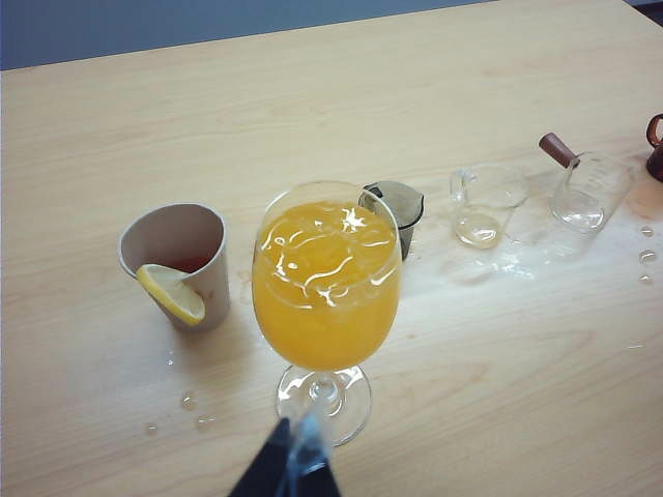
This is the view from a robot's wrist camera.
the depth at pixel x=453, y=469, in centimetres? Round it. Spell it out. Thirty-four centimetres
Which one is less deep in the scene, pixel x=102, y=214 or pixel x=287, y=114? Pixel x=102, y=214
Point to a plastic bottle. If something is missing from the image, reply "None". None
